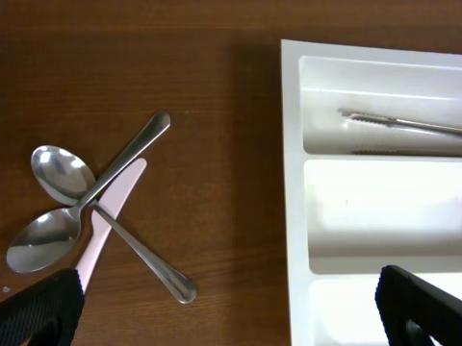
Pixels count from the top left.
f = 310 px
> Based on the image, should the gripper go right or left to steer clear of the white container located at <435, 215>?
left
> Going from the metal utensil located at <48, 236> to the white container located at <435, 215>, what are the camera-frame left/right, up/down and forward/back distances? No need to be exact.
right 0.37 m, up 0.01 m, forward 0.06 m
